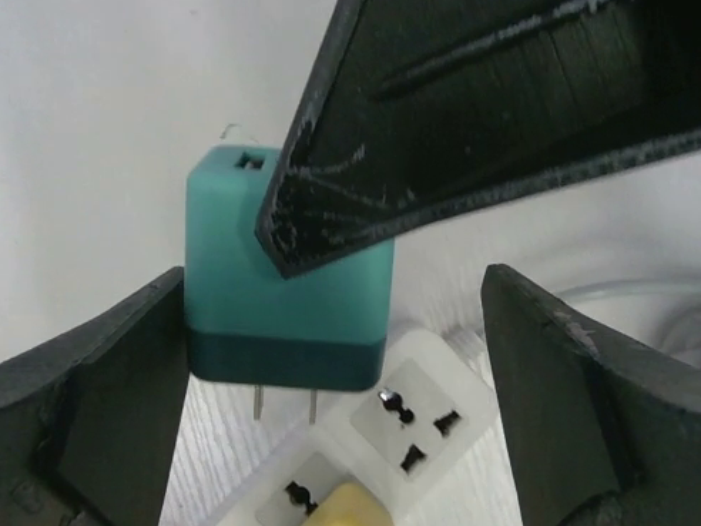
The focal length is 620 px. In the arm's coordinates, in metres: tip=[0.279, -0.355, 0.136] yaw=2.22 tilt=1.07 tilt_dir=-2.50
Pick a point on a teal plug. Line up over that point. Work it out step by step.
Teal plug: at (282, 332)
Where the gripper would land: (340, 280)
Error right in the picture: about -0.012 m
Error up in the picture: about -0.012 m
Picture right, in the arm's axes = (cos(yaw), sin(yaw)) = (cos(2.22), sin(2.22)) = (-0.605, 0.797)
Picture up, in the arm's axes = (-sin(yaw), cos(yaw)) = (-0.797, -0.605)
Move = error right * picture right + error up * picture up = -0.012 * (-0.605, 0.797) + (-0.012) * (-0.797, -0.605) = (0.017, -0.002) m
Goal = tip + move = (0.279, -0.355) + (0.017, -0.002) = (0.296, -0.357) m
Length of the move = sqrt(0.017^2 + (-0.002)^2) = 0.017 m
Lined up before the move (within 0.02 m)? 0.017 < 0.02, so yes
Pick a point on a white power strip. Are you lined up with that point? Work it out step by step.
White power strip: at (391, 435)
Where the gripper would land: (340, 280)
Error right in the picture: about 0.019 m
Error up in the picture: about -0.054 m
Picture right, in the arm's axes = (cos(yaw), sin(yaw)) = (cos(2.22), sin(2.22)) = (-0.605, 0.797)
Picture up, in the arm's axes = (-sin(yaw), cos(yaw)) = (-0.797, -0.605)
Move = error right * picture right + error up * picture up = 0.019 * (-0.605, 0.797) + (-0.054) * (-0.797, -0.605) = (0.032, 0.048) m
Goal = tip + move = (0.279, -0.355) + (0.032, 0.048) = (0.311, -0.307) m
Length of the move = sqrt(0.032^2 + 0.048^2) = 0.058 m
Lined up (within 0.02 m)? 0.058 >= 0.02, so no
